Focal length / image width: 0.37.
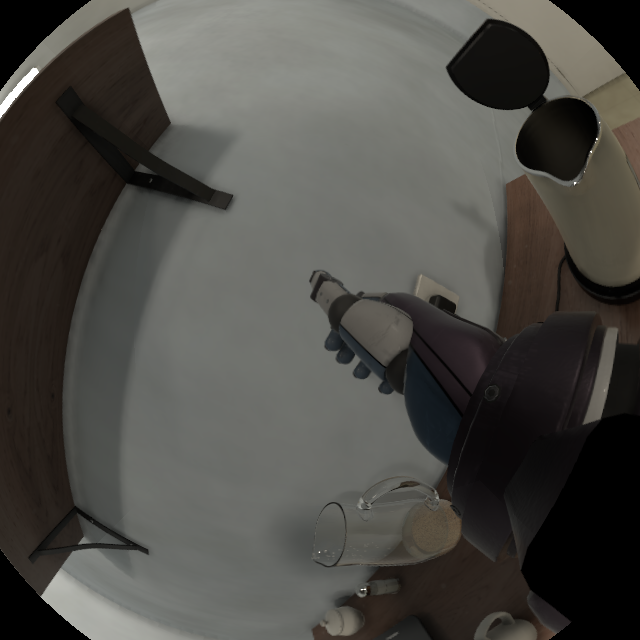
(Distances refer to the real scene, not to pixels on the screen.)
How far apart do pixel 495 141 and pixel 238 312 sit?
2.539 ft

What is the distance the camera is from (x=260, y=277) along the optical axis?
278 millimetres

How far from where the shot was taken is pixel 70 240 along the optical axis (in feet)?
0.560

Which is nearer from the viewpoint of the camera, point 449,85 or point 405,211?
point 405,211

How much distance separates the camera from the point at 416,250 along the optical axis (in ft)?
1.053

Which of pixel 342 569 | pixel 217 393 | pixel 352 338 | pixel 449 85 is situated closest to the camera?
pixel 352 338

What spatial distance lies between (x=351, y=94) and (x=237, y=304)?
0.451 metres

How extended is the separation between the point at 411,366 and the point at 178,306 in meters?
0.280

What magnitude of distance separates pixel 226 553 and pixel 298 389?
0.362m

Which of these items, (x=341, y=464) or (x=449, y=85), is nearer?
(x=341, y=464)

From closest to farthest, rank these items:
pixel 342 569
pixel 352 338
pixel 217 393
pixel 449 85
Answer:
pixel 352 338, pixel 217 393, pixel 342 569, pixel 449 85

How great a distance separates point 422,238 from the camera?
0.324 meters

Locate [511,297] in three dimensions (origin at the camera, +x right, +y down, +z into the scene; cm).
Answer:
(34.9, -4.1, 33.3)

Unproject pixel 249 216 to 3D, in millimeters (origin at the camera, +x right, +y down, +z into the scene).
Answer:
(-90, -133, 276)

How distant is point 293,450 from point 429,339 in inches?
11.09

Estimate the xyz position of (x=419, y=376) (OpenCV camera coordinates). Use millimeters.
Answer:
(28, 16, 61)

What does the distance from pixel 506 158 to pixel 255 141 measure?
0.649 meters

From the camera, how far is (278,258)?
282 mm

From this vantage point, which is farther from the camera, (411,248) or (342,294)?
(411,248)

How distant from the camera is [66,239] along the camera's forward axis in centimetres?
16.3

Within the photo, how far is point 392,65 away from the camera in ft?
1.112

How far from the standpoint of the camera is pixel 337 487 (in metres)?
0.293

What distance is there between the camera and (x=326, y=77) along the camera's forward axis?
0.302 m
